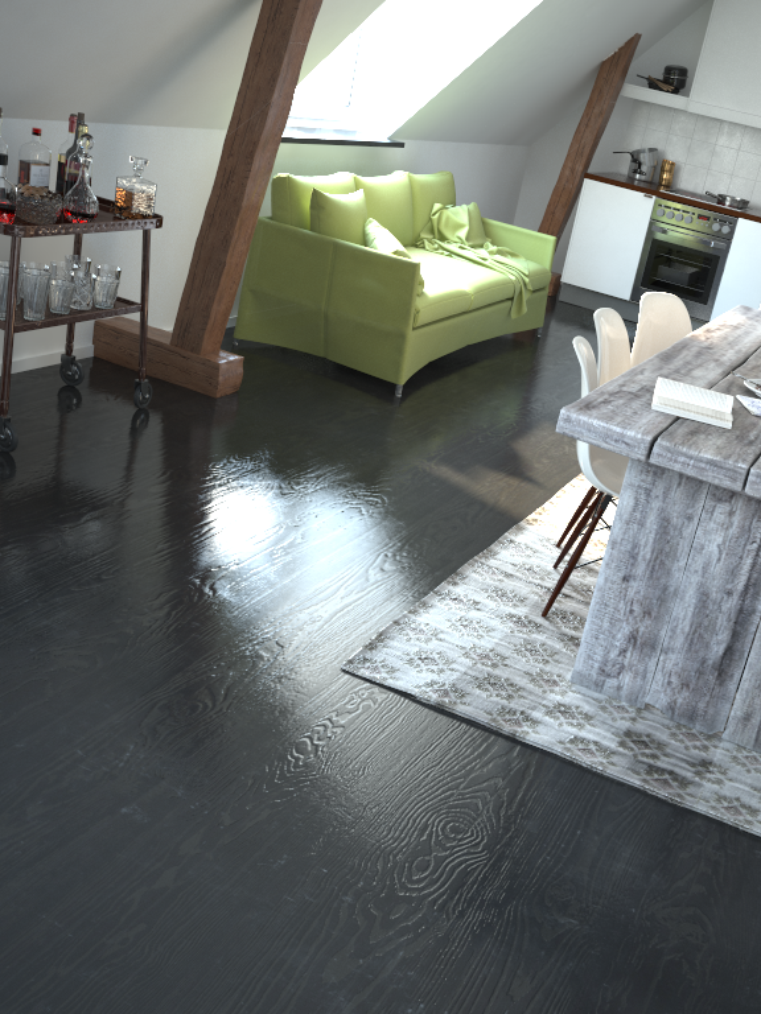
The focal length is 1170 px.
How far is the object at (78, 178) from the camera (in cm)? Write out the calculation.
Endpoints: (80, 136), (80, 223)
True size ≈ 28.2 cm
Size in pixels = 223 − 136 = 87 px
Distance = focal length × true size ÷ size in pixels = 1170 × 28.2 ÷ 87 = 379.2 cm
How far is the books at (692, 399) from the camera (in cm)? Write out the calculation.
Endpoints: (653, 392), (732, 413)
True size ≈ 20.9 cm
Size in pixels = √((732 − 653)² + (413 − 392)²) = 82 px
Distance = focal length × true size ÷ size in pixels = 1170 × 20.9 ÷ 82 = 298.2 cm
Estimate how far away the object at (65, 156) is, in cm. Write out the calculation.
Endpoints: (80, 112), (58, 194)
True size ≈ 29.4 cm
Size in pixels = √((80 − 58)² + (194 − 112)²) = 85 px
Distance = focal length × true size ÷ size in pixels = 1170 × 29.4 ÷ 85 = 404.7 cm
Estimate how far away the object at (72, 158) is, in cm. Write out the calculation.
Endpoints: (80, 112), (64, 195)
True size ≈ 28.9 cm
Size in pixels = √((80 − 64)² + (195 − 112)²) = 85 px
Distance = focal length × true size ÷ size in pixels = 1170 × 28.9 ÷ 85 = 397.8 cm
